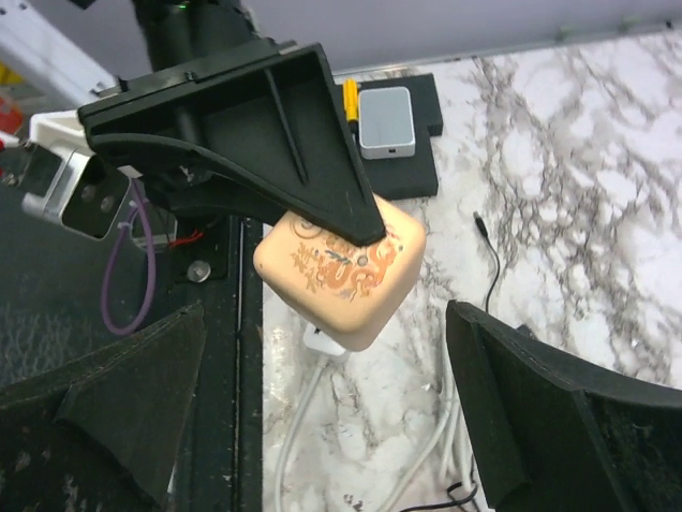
Input: Has the surface at (x=451, y=346) got more than 20 cm of space between it and the camera?
Output: No
Input: I'm checking: the surface at (x=173, y=442) further than 6.3 cm from the camera?
Output: Yes
Input: Does the surface at (x=189, y=90) fall at a range of less than 33 cm from the camera?
Output: Yes
Input: Measure the surface at (x=166, y=135) to the surface at (x=362, y=442), straight line. Report lengths in cm.
Output: The distance from the surface at (x=166, y=135) to the surface at (x=362, y=442) is 35.7 cm.
